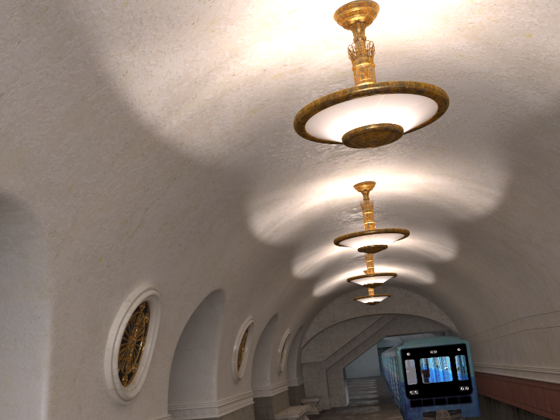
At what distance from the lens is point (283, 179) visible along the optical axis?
8.03 m

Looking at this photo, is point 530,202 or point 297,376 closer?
point 530,202

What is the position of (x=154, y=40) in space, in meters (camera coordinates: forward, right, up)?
(4.14, -0.76, 1.02)

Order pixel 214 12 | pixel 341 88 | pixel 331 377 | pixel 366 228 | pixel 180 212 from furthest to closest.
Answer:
pixel 331 377 > pixel 366 228 > pixel 180 212 > pixel 341 88 > pixel 214 12

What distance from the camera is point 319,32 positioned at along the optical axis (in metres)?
4.96

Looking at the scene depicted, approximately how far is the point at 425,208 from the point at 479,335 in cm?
938

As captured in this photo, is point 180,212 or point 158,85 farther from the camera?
point 180,212

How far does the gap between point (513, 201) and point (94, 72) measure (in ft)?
20.5

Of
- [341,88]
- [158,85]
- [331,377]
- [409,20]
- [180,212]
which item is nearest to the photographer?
[158,85]

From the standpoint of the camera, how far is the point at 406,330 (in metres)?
25.3

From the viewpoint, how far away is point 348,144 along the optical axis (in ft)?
15.2

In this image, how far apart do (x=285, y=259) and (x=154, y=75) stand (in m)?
8.04

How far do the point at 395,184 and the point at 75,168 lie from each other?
5808 millimetres

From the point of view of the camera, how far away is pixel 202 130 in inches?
221

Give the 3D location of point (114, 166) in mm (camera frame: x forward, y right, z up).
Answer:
(4974, -1212, 315)

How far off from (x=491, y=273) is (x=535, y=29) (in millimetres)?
8889

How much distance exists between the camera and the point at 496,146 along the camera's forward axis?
23.8 feet

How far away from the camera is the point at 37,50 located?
350 cm

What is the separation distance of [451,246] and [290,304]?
4.78 meters

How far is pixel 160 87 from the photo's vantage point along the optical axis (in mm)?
4644

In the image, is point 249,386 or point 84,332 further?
point 249,386

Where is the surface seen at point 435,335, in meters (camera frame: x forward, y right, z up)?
(29.19, 6.54, -5.28)

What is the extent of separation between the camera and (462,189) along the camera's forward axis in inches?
363
